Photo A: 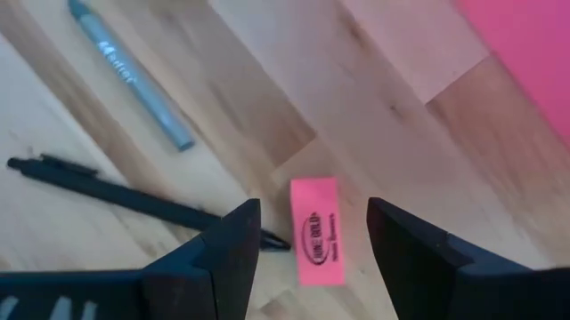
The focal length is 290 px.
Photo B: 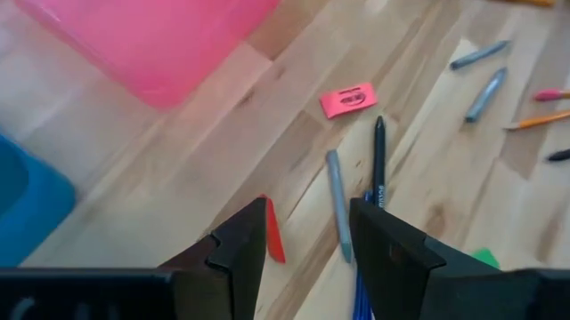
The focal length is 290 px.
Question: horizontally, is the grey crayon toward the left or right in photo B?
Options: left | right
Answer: right

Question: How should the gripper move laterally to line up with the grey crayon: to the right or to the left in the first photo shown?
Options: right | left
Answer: left

